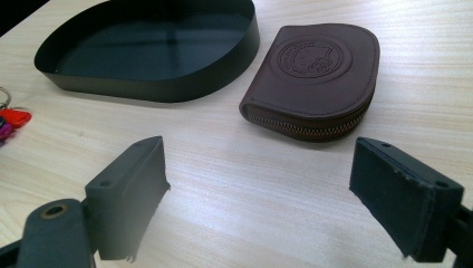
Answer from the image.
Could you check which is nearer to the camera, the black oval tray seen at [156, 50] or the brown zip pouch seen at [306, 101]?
The brown zip pouch is the nearer one.

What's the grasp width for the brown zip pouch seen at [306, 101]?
Around 8.4cm, I'd say.

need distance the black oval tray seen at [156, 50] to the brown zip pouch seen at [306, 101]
It comes to 20.9cm.

